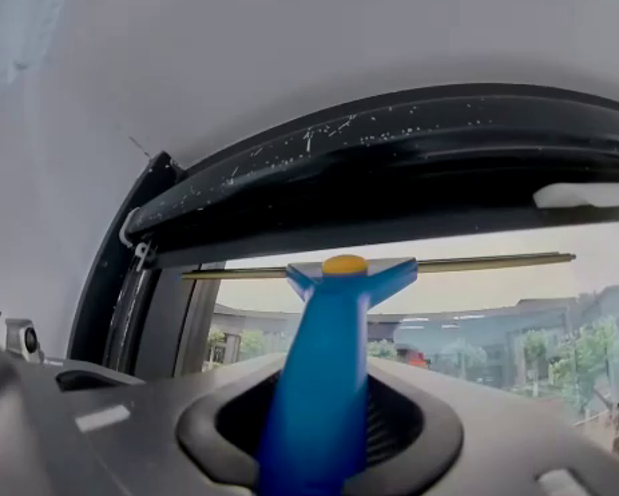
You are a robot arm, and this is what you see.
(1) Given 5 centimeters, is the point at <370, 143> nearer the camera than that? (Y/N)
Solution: N
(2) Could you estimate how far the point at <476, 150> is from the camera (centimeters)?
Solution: 7.2 centimeters
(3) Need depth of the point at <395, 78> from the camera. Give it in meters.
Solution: 0.149 meters
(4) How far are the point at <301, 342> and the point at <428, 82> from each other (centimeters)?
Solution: 23.9 centimeters
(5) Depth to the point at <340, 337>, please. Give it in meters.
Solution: 0.079 meters
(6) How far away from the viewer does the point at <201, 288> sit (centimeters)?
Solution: 26.5 centimeters
